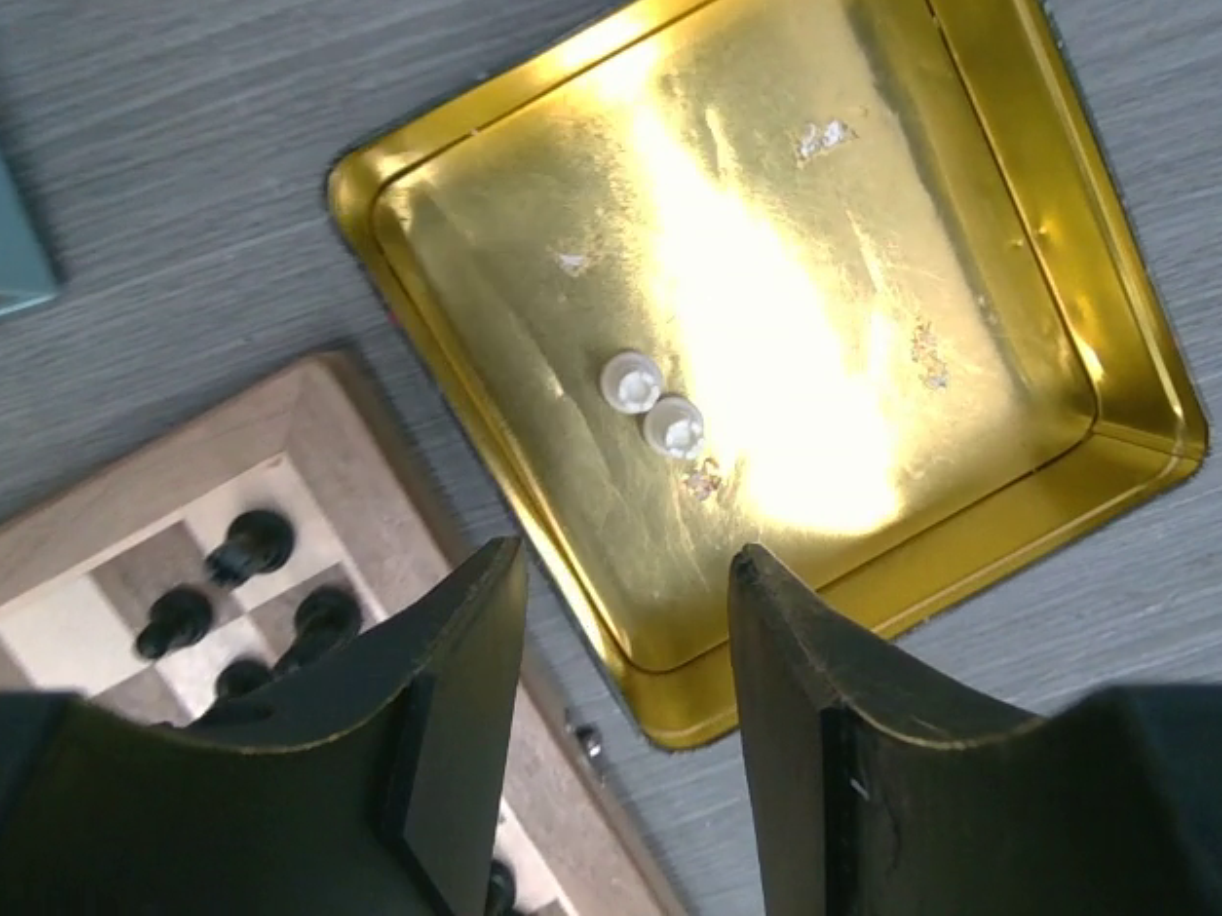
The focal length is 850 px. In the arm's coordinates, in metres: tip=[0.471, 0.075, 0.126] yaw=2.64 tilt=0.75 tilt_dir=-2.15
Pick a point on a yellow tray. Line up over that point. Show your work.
Yellow tray: at (778, 190)
Where the gripper would land: (601, 473)
Offset right in the image ~ 0.052 m
Offset up in the image ~ 0.083 m
Image right, in the arm's axes = (cos(yaw), sin(yaw)) = (cos(2.64), sin(2.64)) = (-0.877, 0.481)
Image up, in the arm's axes = (-sin(yaw), cos(yaw)) = (-0.481, -0.877)
Move = offset right * image right + offset up * image up = 0.052 * (-0.877, 0.481) + 0.083 * (-0.481, -0.877) = (-0.086, -0.048) m
Target = tip + move = (0.471, 0.075) + (-0.086, -0.048) = (0.385, 0.027) m
Length of the move = sqrt((-0.086)**2 + (-0.048)**2) = 0.098 m
Lined up already (within 0.02 m)? 0.098 >= 0.02, so no
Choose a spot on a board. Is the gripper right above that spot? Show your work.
Board: at (20, 614)
Where the gripper would land: (601, 473)
Offset right in the image ~ -0.158 m
Offset up in the image ~ -0.032 m
Image right, in the arm's axes = (cos(yaw), sin(yaw)) = (cos(2.64), sin(2.64)) = (-0.877, 0.481)
Image up, in the arm's axes = (-sin(yaw), cos(yaw)) = (-0.481, -0.877)
Move = offset right * image right + offset up * image up = -0.158 * (-0.877, 0.481) + (-0.032) * (-0.481, -0.877) = (0.154, -0.048) m
Target = tip + move = (0.471, 0.075) + (0.154, -0.048) = (0.625, 0.027) m
Length of the move = sqrt(0.154**2 + (-0.048)**2) = 0.161 m
Lined up (within 0.02 m)? 0.161 >= 0.02, so no
